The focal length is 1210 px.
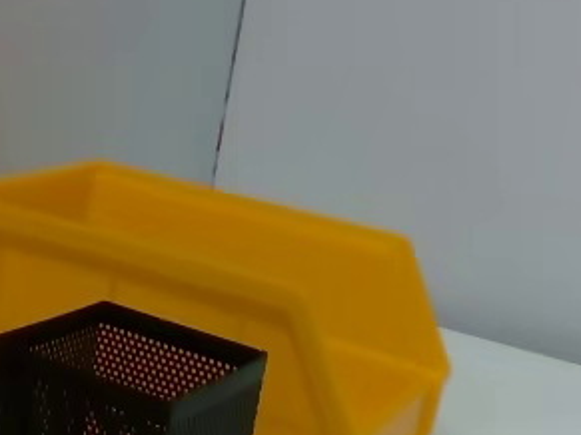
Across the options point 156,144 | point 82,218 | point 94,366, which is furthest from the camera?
point 156,144

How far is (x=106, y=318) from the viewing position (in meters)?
0.46

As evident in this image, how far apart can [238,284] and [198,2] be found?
0.43 m

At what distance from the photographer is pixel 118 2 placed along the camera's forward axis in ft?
2.52

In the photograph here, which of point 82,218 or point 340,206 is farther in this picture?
point 340,206

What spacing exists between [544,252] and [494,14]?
17.3 cm

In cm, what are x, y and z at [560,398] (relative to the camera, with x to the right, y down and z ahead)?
(16.8, 11.5, 78.9)

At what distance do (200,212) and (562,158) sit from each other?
353 millimetres

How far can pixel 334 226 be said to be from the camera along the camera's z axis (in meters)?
0.61

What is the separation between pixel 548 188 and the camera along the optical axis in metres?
0.90

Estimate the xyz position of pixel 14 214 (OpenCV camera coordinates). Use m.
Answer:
(-0.120, -0.002, 0.524)

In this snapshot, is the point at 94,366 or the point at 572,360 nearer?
the point at 94,366

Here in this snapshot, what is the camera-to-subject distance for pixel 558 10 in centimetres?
87.9

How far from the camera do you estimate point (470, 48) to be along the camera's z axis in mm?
902

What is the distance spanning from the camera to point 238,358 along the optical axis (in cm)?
43.5

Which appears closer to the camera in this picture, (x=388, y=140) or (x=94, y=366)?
(x=94, y=366)

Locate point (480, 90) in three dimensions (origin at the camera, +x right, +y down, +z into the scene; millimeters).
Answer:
(134, -90, 905)

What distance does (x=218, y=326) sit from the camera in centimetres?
50.2

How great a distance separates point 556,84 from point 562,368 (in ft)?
0.65

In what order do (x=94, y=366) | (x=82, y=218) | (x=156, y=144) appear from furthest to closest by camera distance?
(x=156, y=144)
(x=82, y=218)
(x=94, y=366)

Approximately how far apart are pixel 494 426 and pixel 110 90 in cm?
31.5

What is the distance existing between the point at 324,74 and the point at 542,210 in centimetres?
18.9

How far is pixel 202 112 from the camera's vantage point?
92.7 centimetres
